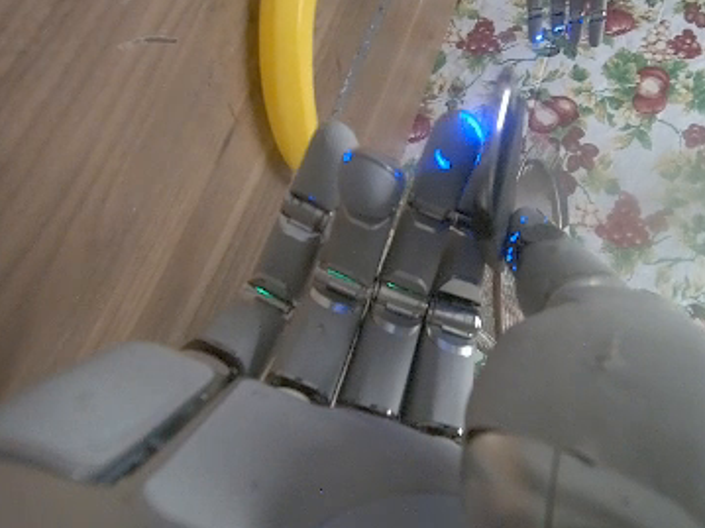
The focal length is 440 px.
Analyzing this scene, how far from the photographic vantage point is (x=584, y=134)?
2.246ft

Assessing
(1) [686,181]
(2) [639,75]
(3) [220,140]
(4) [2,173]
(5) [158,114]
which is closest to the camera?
(4) [2,173]

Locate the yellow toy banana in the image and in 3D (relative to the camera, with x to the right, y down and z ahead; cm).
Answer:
(287, 48), at (-3.7, -12.6, 30.3)

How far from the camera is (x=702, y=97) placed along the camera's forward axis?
0.663 m

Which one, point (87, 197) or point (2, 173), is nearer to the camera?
point (2, 173)

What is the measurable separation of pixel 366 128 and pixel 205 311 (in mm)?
308

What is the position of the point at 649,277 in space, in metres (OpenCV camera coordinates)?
(0.437, 0.017, 0.581)

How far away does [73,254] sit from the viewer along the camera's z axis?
22.7 cm

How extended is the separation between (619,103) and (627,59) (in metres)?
0.087

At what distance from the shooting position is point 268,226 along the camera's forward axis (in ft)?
1.261

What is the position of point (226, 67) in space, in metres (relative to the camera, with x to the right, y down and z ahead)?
(-0.072, -0.109, 0.295)

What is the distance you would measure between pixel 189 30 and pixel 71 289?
137 mm

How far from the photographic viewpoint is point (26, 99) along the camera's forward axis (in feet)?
0.638

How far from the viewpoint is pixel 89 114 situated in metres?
0.219

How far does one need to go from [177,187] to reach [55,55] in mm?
86

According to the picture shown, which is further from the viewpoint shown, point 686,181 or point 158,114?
point 686,181

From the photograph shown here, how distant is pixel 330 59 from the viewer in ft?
1.377

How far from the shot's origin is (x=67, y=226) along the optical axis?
0.221m
